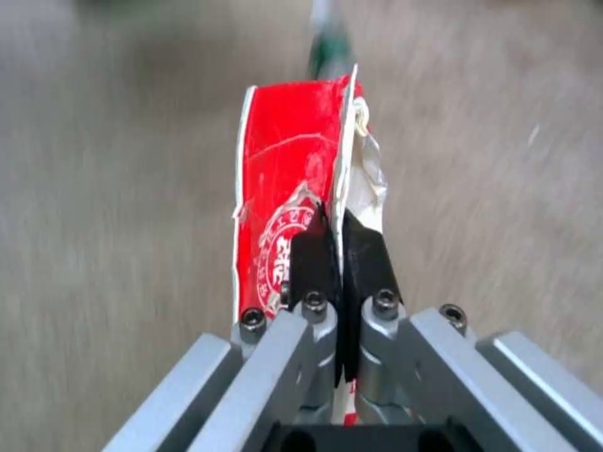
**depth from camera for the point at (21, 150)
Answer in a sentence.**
The estimated depth of the point at (21, 150) from the camera is 340 millimeters.

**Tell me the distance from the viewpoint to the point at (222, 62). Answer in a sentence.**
The picture puts the point at (222, 62) at a depth of 465 millimeters.

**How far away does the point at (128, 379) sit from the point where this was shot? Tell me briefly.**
The depth of the point at (128, 379) is 266 millimeters.

